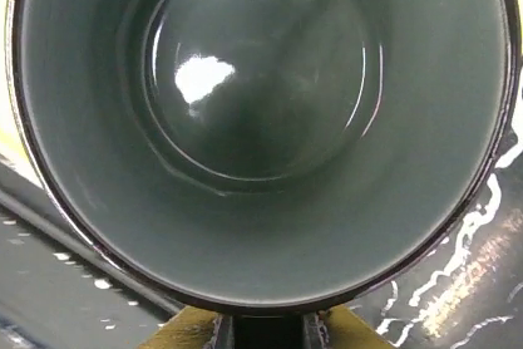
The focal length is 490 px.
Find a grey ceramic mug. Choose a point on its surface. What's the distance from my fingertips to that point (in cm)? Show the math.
Where the fingertips would meet: at (268, 272), depth ≈ 14.9 cm
Grey ceramic mug: at (265, 89), depth ≈ 13.0 cm
Ahead = object depth - fingertip depth = 13.0 - 14.9 = -1.9 cm
Right of the fingertips ≈ -0.1 cm
Down from the fingertips ≈ -5.1 cm
Straight-line distance = √(ahead² + right² + down²) = √((-1.9)² + (-0.1)² + (-5.1)²) = 5.4 cm
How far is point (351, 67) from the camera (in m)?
0.13
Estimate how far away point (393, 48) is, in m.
0.11
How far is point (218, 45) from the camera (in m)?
0.13
